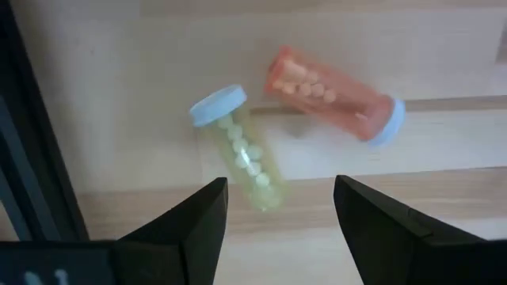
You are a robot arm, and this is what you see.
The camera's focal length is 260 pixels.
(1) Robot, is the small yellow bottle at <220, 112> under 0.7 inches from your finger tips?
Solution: no
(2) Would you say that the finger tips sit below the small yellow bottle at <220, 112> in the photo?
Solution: yes
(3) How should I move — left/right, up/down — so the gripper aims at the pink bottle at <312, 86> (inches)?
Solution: 0.6 to the right; 1.5 up
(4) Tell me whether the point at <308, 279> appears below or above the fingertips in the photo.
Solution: below
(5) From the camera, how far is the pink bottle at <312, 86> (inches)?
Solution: 4.9
